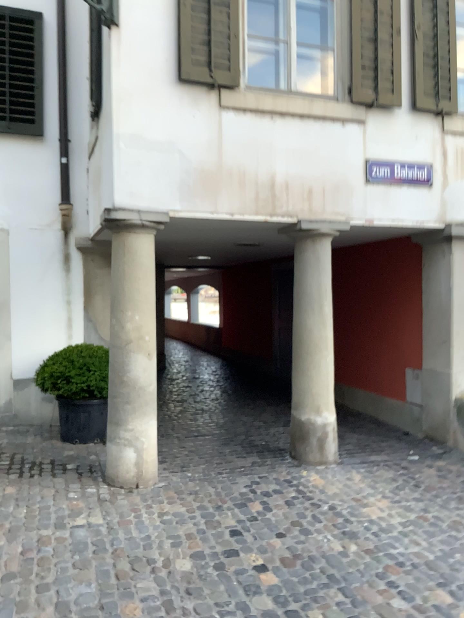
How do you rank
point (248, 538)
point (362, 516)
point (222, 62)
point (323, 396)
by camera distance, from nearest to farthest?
point (248, 538) → point (362, 516) → point (222, 62) → point (323, 396)

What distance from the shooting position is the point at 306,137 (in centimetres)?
467

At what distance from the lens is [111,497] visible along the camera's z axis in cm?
385

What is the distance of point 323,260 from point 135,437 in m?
2.24

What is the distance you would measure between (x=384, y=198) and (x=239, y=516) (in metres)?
3.13

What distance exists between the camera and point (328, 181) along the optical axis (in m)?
4.73

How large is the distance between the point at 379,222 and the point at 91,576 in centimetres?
373

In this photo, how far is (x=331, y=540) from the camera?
3225mm

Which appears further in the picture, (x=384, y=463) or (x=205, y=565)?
(x=384, y=463)

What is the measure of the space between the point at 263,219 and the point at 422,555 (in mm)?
2802

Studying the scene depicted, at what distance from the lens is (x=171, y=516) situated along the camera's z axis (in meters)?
3.55

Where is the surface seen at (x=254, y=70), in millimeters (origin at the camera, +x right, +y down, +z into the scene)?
(201, -2052, 4590)

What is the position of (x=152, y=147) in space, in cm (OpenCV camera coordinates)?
(-63, -125, 419)

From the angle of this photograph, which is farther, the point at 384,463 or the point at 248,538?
the point at 384,463

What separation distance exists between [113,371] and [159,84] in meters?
2.35

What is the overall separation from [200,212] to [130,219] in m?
0.59

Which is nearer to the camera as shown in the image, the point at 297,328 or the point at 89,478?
the point at 89,478

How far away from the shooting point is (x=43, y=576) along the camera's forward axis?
2.79 m

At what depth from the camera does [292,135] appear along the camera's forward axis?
462 cm

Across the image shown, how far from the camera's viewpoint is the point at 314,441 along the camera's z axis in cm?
469

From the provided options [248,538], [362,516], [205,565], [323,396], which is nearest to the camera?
[205,565]

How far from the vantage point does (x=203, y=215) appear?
4.31 meters

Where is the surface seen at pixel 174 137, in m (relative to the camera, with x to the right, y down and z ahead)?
(-0.47, -1.35, 4.25)
